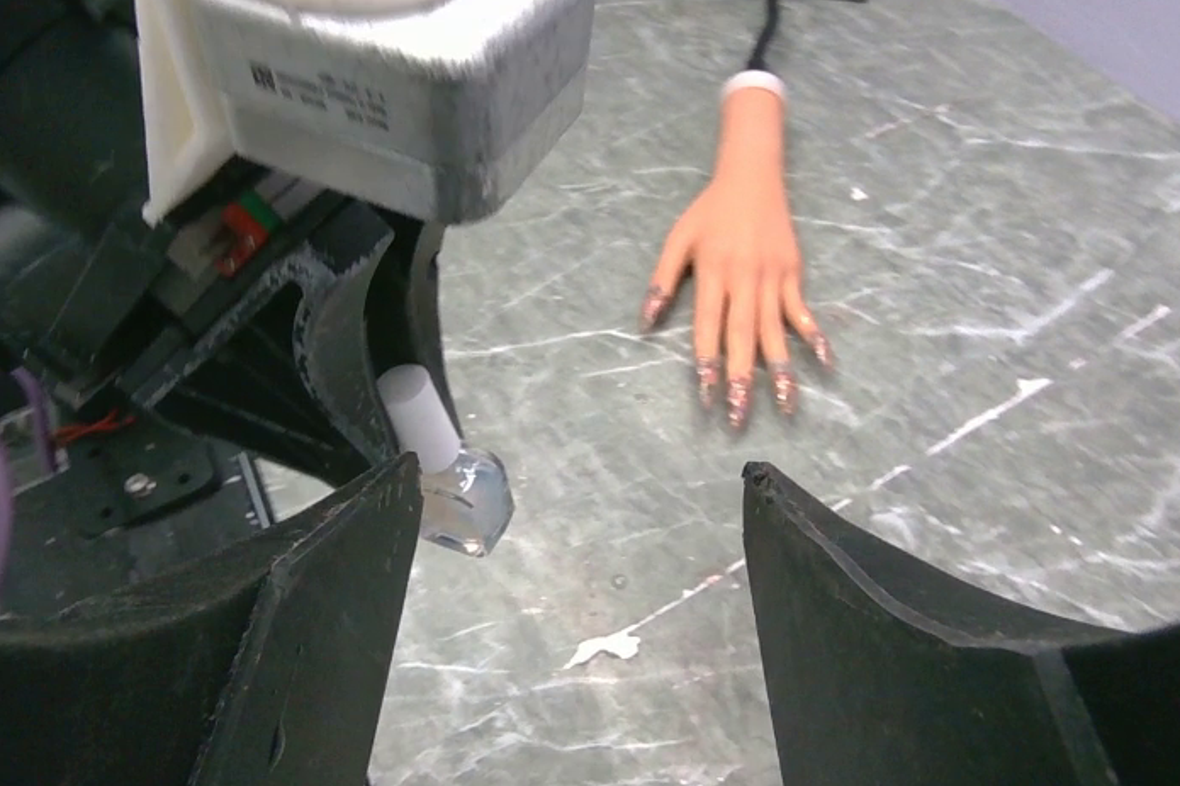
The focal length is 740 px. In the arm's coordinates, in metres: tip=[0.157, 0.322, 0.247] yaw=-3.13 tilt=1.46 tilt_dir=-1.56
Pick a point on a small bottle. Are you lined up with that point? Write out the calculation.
Small bottle: at (460, 471)
Going straight down, the gripper lands at: (604, 703)
Offset right in the picture: about -0.039 m
Offset up in the picture: about 0.031 m
Picture right, in the arm's axes = (cos(yaw), sin(yaw)) = (cos(-3.13), sin(-3.13)) = (-1.000, -0.012)
Picture up, in the arm's axes = (-sin(yaw), cos(yaw)) = (0.012, -1.000)
Move = offset right * picture right + offset up * picture up = -0.039 * (-1.000, -0.012) + 0.031 * (0.012, -1.000) = (0.039, -0.031) m
New position = tip + move = (0.157, 0.322) + (0.039, -0.031) = (0.196, 0.291) m
Distance to move = sqrt(0.039^2 + (-0.031)^2) = 0.050 m
Lined up (within 0.02 m)? 0.050 >= 0.02, so no
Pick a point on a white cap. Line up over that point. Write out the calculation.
White cap: at (416, 411)
Going straight down, the gripper lands at: (604, 703)
Offset right in the picture: about -0.047 m
Offset up in the picture: about 0.036 m
Picture right, in the arm's axes = (cos(yaw), sin(yaw)) = (cos(-3.13), sin(-3.13)) = (-1.000, -0.012)
Picture up, in the arm's axes = (-sin(yaw), cos(yaw)) = (0.012, -1.000)
Move = offset right * picture right + offset up * picture up = -0.047 * (-1.000, -0.012) + 0.036 * (0.012, -1.000) = (0.047, -0.035) m
New position = tip + move = (0.157, 0.322) + (0.047, -0.035) = (0.204, 0.287) m
Distance to move = sqrt(0.047^2 + (-0.035)^2) = 0.059 m
Already lined up (within 0.02 m)? 0.059 >= 0.02, so no
